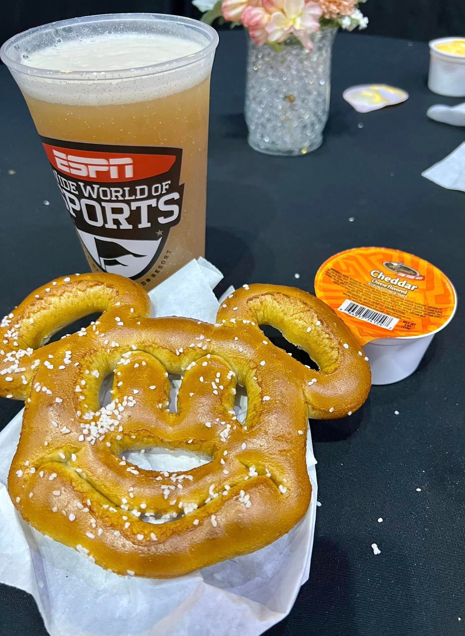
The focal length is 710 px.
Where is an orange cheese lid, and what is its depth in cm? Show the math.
Location: (386, 293)
Edge pixels: (315, 279), (455, 307)
Span in pixels = sqrt((455 - 315)^2 + (307 - 279)^2) = 143 px
True span ≈ 7.3 cm
Distance = focal length * true span / span in pixels = 710 * 7.3 / 143 = 36.2 cm
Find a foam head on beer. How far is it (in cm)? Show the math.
Location: (112, 69)
Edge pixels: (16, 79), (204, 65)
Span in pixels = sqrt((204 - 16)^2 + (79 - 65)^2) = 189 px
True span ≈ 8.5 cm
Distance = focal length * true span / span in pixels = 710 * 8.5 / 189 = 31.9 cm
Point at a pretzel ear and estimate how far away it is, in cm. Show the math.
Location: (311, 338)
Edge pixels: (249, 285), (364, 401)
Span in pixels = sqrt((364 - 249)^2 + (401 - 285)^2) = 163 px
True span ≈ 7.3 cm
Distance = focal length * true span / span in pixels = 710 * 7.3 / 163 = 31.8 cm
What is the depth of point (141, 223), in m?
0.340
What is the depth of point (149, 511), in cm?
26.8
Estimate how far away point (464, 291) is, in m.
0.403
